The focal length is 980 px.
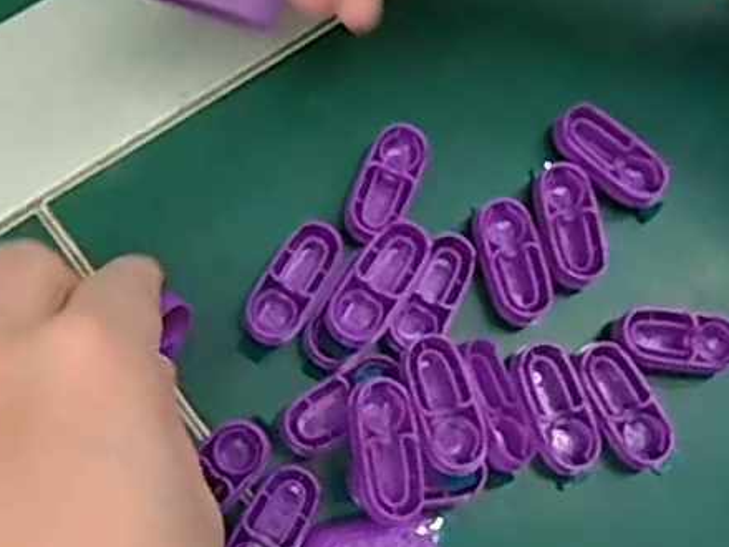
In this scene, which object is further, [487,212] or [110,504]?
[487,212]

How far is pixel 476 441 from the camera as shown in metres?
0.23

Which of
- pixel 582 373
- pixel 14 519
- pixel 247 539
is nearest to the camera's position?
pixel 14 519

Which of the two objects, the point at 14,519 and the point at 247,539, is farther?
the point at 247,539

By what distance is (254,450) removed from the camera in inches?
9.29

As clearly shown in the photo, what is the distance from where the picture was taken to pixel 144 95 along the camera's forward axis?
0.27 metres

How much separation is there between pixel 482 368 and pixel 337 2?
0.10 metres

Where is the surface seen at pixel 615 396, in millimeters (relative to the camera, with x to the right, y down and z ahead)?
(64, 32, 251)

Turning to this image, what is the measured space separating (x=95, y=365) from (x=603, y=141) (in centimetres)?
16.5

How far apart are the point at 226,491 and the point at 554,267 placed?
0.341 feet

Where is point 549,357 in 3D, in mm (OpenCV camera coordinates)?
(48, 22, 254)

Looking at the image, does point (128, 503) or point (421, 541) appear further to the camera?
point (421, 541)

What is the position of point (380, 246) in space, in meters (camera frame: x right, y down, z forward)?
(0.004, -0.007, 0.248)

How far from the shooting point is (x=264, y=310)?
0.810 feet

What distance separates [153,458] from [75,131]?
0.13m

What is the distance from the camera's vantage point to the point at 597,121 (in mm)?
273

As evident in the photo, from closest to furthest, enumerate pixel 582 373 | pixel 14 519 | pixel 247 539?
pixel 14 519 → pixel 247 539 → pixel 582 373

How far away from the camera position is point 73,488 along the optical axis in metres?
0.16

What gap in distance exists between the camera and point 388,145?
0.27m

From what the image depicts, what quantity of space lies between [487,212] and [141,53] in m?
0.10

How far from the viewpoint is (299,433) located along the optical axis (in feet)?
0.78

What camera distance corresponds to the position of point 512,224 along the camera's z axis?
265 mm
